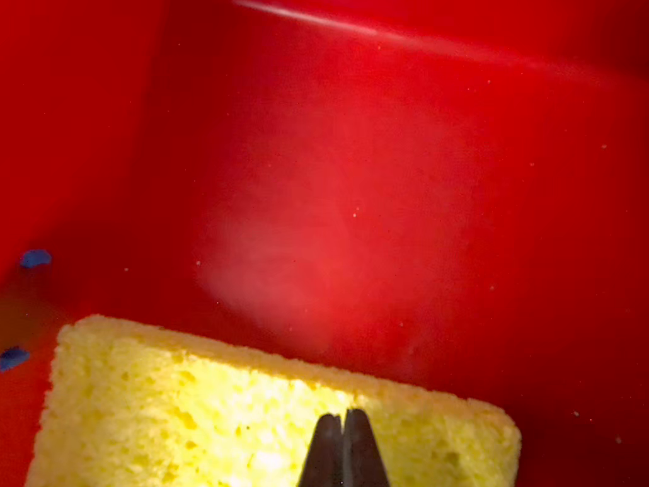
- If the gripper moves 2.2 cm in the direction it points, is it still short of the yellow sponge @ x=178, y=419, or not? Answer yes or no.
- No
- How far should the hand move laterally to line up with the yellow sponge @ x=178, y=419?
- Left 4.3 cm
